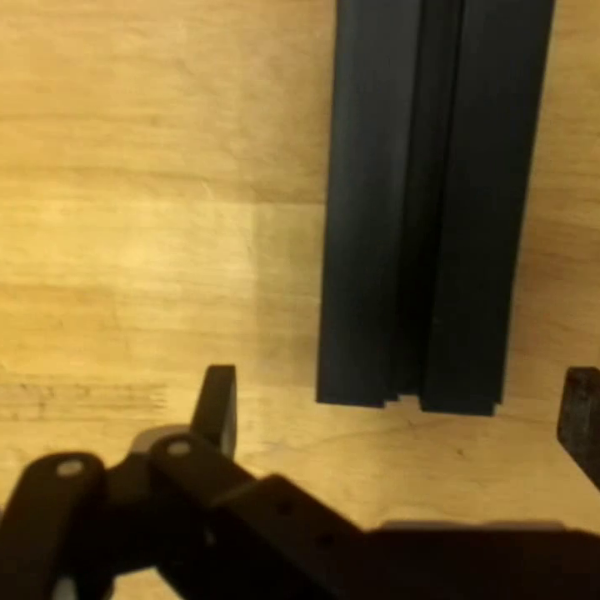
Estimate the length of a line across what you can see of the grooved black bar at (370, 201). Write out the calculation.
True span ≈ 2.4 cm
Edge pixels: (330, 199), (402, 203)
Span in the image = sqrt((402 - 330)^2 + (203 - 199)^2) = 72 px
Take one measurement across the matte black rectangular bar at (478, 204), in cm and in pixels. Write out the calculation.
True span ≈ 2.6 cm
Edge pixels: (443, 200), (523, 209)
Span in the image = sqrt((523 - 443)^2 + (209 - 200)^2) = 81 px
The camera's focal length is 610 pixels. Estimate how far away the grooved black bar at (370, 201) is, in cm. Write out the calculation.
Distance from the camera = focal length * true span / span in the image = 610 * 2.4 / 72 = 20.3 cm
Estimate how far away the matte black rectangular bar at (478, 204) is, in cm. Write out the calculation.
Distance from the camera = focal length * true span / span in the image = 610 * 2.6 / 81 = 19.6 cm
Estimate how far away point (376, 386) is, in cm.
22.0
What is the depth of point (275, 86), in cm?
22.2
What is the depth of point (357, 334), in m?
0.216
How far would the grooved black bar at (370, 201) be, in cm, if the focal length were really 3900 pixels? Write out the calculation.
Distance from the camera = focal length * true span / span in the image = 3900 * 2.4 / 72 = 130.0 cm
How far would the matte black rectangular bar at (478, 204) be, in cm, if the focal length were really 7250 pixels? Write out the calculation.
Distance from the camera = focal length * true span / span in the image = 7250 * 2.6 / 81 = 232.7 cm
